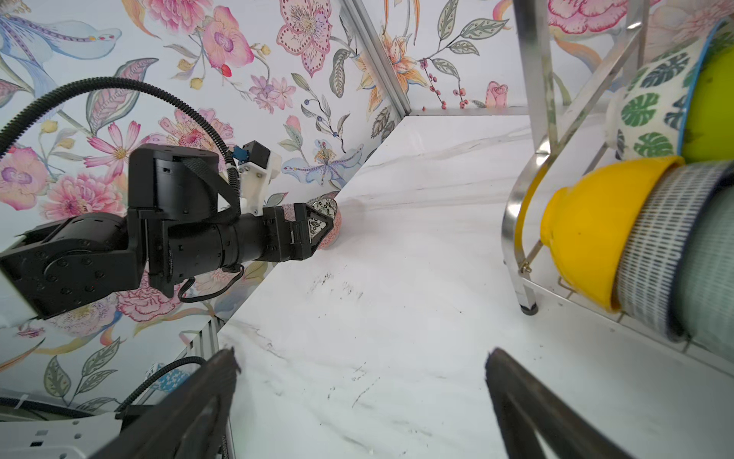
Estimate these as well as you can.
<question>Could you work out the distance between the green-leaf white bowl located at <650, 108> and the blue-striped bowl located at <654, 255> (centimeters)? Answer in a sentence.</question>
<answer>They're about 12.8 cm apart.</answer>
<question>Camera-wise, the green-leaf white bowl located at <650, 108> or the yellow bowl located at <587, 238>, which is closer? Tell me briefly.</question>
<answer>The yellow bowl, it seems.</answer>
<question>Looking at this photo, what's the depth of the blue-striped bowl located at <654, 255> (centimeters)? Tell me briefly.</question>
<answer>Maybe 14.7 cm.</answer>
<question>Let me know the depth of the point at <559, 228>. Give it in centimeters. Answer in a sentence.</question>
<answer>The camera is 19.4 cm from the point at <559, 228>.</answer>
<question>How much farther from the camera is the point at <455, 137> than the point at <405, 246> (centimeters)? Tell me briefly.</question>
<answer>About 9.9 cm further away.</answer>
